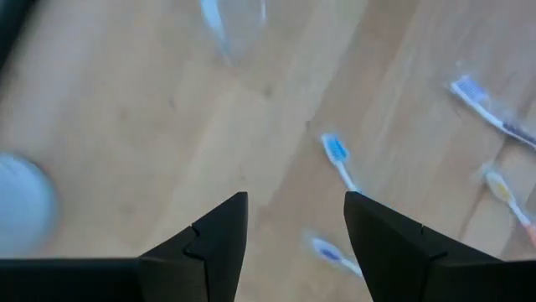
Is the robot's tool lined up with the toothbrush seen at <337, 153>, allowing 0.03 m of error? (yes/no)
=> No.
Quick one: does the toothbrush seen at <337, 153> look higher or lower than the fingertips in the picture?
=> Higher.
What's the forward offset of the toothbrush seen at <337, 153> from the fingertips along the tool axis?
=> 0.158 m.
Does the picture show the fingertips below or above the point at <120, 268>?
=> Above.
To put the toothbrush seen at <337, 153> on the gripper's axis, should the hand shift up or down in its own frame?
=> Down.
